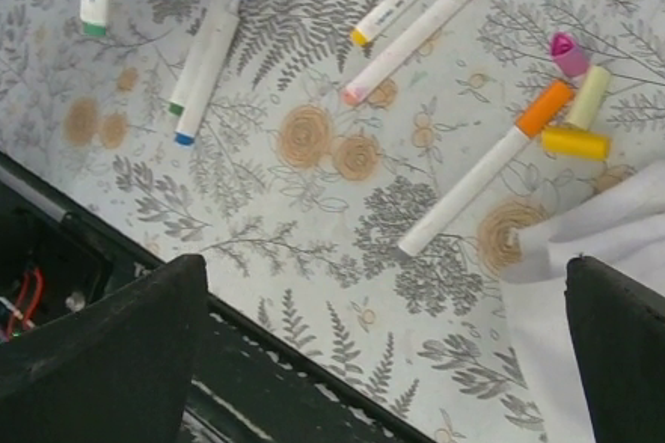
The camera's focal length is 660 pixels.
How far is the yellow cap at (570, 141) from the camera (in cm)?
30.6
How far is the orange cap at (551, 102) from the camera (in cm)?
32.0
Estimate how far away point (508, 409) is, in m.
0.313
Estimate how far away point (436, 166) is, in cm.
35.2
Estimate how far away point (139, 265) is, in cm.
44.7
